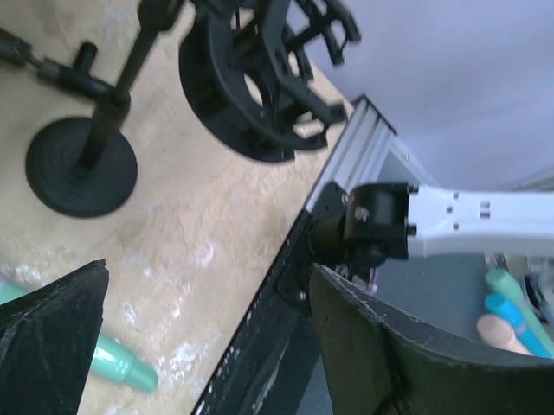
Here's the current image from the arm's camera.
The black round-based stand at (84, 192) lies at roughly 37 cm from the camera.
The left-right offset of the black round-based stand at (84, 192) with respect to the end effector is 13 cm to the left.
